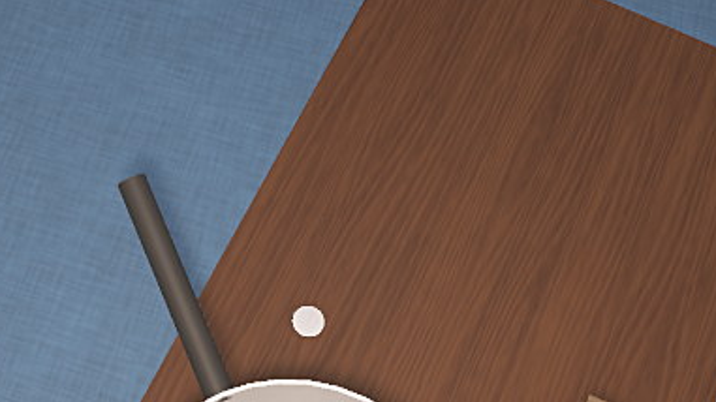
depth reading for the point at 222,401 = 655 millimeters.
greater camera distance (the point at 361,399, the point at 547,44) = The point at 547,44.
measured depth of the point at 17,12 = 787 millimeters.
